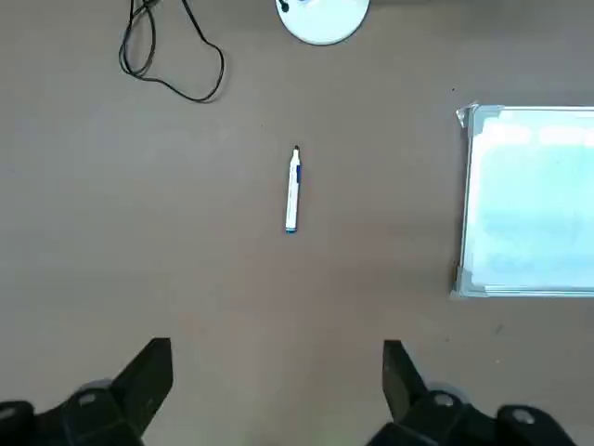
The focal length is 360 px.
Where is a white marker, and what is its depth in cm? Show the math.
Position in the image: (295, 163)
Edge pixels: (290, 233), (297, 146)
Size in pixels = √((297 - 290)² + (233 - 146)²) = 87 px
True size ≈ 13.7 cm
Depth = focal length · true size / size in pixels = 360 · 13.7 / 87 = 56.7 cm
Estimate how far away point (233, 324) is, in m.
0.606
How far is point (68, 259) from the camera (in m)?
0.602
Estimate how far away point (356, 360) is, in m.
0.606
